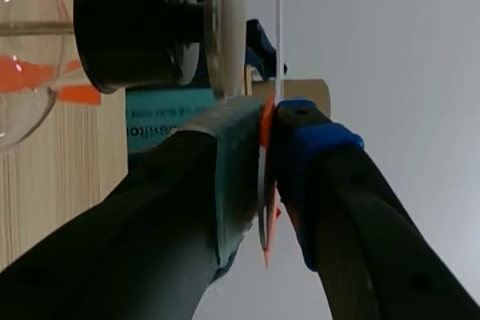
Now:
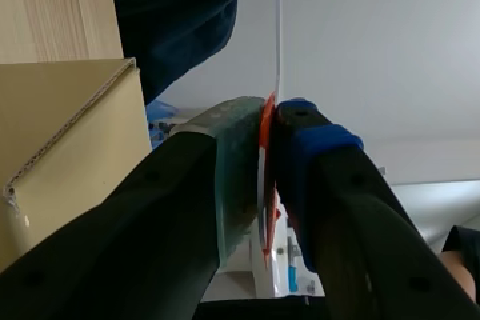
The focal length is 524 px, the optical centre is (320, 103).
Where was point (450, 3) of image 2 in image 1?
[446, 223]
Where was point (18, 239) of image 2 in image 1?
out of view
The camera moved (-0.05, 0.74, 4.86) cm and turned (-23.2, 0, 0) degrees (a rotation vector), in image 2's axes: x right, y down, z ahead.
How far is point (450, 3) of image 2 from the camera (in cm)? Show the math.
Same point in image 1: (446, 223)
Lens distortion: small
Without the rotation = (446, 223) rotated by (23.2, 0, 0) degrees = (445, 8)
Disparity in x = 445 - 450 = -5 px, too small to triangulate
Depth ≈ 146.5 cm
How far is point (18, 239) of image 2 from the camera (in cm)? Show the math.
Same point in image 1: out of view, so can't triangulate
Depth ≈ 12.0 cm
